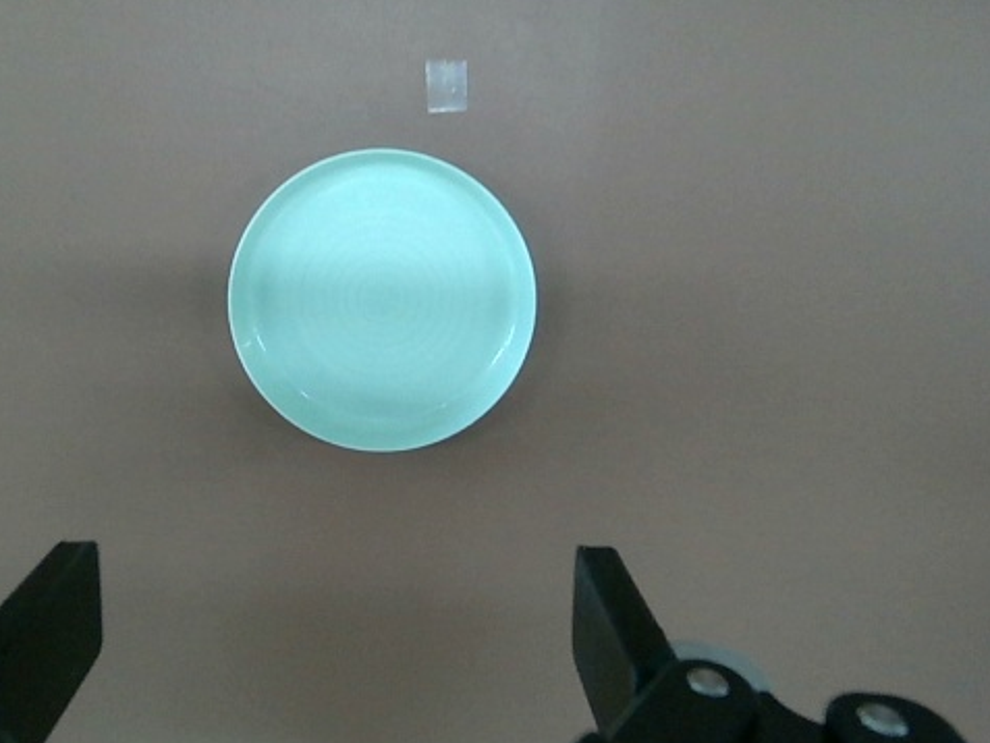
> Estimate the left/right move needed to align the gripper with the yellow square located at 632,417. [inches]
No yellow square visible
> Robot, how far are your fingertips from the small pale tape square? [inches]
14.2 inches
